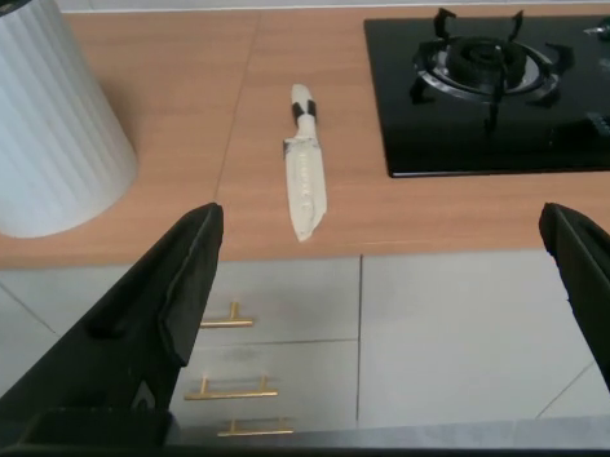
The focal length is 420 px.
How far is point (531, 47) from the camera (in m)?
0.70
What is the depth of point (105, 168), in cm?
44.3
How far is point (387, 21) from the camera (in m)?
0.75
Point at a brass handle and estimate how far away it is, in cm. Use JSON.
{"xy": [265, 391], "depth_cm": 77.5}
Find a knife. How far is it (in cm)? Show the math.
Position in the image: (301, 147)
Endpoints: (286, 163), (322, 160)
Apparent size = √((322 − 286)² + (163 − 160)²) = 36 px
Physical size ≈ 4.1 cm
Distance from the camera = focal length × physical size ÷ apparent size = 420 × 4.1 ÷ 36 = 47.8 cm
